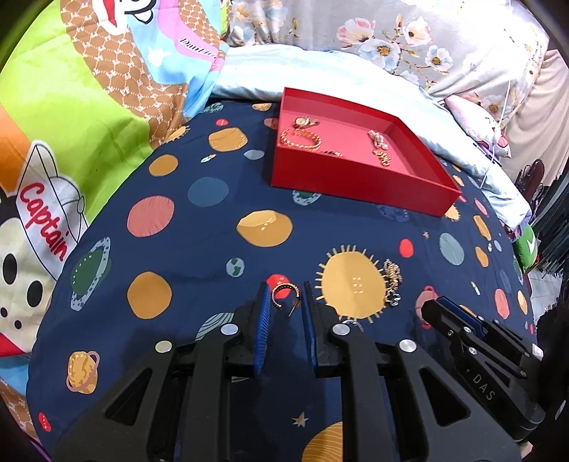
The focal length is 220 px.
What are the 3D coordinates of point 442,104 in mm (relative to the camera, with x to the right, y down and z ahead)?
(906, -726, 846)

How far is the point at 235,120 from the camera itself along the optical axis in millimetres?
315

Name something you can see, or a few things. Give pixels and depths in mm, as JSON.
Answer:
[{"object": "bedspread", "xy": [199, 249], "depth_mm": 166}]

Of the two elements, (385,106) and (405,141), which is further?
(385,106)

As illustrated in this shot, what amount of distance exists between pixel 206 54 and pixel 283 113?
0.905 ft

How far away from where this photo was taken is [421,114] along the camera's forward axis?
566 mm

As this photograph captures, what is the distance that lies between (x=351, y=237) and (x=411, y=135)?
27.5 centimetres

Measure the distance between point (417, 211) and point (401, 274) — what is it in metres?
0.107

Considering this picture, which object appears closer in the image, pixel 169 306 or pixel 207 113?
pixel 169 306

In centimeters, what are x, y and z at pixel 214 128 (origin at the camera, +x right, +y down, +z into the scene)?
(-10.4, -15.3, 28.9)

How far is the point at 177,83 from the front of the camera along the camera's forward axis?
281 millimetres

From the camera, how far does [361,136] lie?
357mm

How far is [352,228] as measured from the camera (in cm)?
20.8

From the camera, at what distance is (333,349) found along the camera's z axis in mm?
71

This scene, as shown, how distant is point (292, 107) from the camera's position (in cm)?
36.3

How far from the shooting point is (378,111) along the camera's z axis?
0.358m

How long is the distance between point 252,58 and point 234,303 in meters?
0.753

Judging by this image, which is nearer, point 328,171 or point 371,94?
point 328,171
